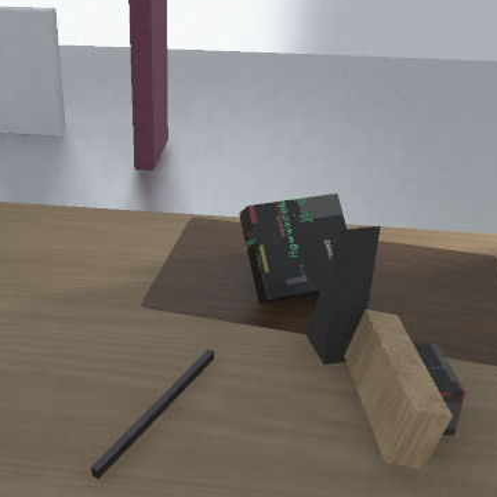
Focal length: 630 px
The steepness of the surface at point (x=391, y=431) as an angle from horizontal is 76 deg.
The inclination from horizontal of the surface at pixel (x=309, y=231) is 49 deg.
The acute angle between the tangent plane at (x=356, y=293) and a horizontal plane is 90 deg.
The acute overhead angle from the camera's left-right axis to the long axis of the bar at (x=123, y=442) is 61 deg.
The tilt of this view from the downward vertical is 60 deg.
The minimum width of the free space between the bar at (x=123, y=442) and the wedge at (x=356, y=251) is 129 millimetres.
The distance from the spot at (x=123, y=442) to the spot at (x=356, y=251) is 326 millimetres.
